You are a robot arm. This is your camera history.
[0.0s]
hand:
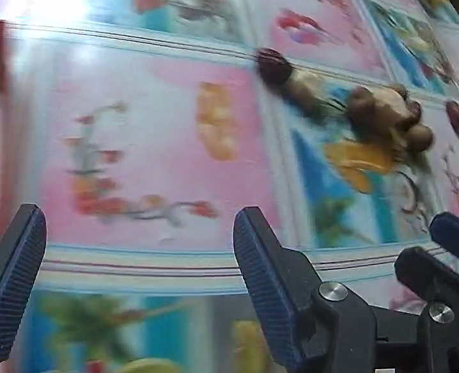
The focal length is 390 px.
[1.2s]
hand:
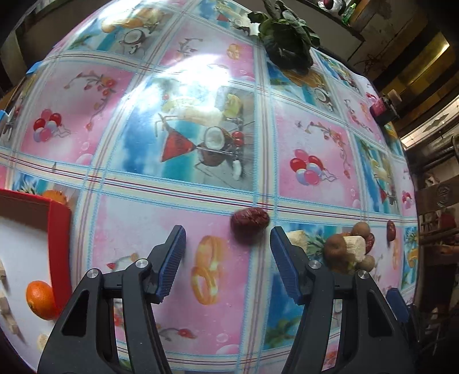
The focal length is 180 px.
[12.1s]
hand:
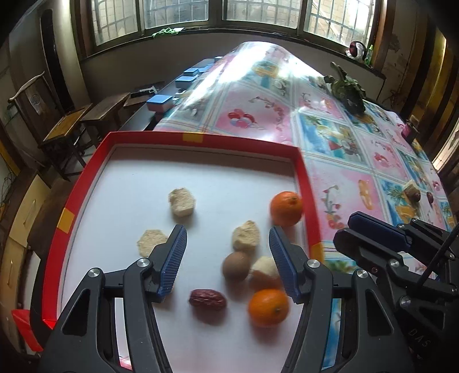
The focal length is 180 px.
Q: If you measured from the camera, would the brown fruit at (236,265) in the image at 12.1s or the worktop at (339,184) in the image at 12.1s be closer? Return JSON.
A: {"value": "brown fruit"}
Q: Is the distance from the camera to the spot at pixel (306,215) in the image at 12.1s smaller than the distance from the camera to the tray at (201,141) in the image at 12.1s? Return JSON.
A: {"value": true}
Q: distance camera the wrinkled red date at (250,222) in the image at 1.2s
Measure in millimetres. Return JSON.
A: {"value_mm": 128}
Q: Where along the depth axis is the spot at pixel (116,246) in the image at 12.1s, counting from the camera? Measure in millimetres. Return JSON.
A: {"value_mm": 146}
